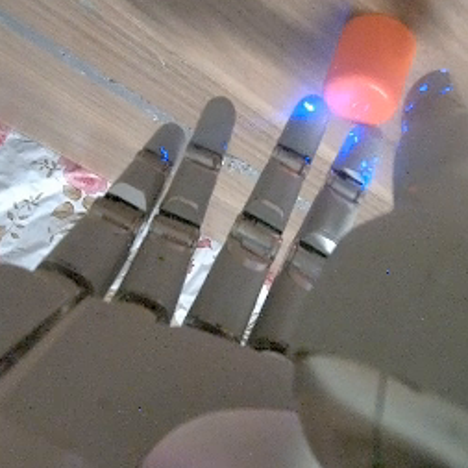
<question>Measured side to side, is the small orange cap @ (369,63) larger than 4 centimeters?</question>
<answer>no</answer>
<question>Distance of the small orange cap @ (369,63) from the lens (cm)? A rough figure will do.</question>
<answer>13 centimeters</answer>
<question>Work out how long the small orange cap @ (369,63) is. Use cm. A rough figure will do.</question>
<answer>4 centimeters</answer>
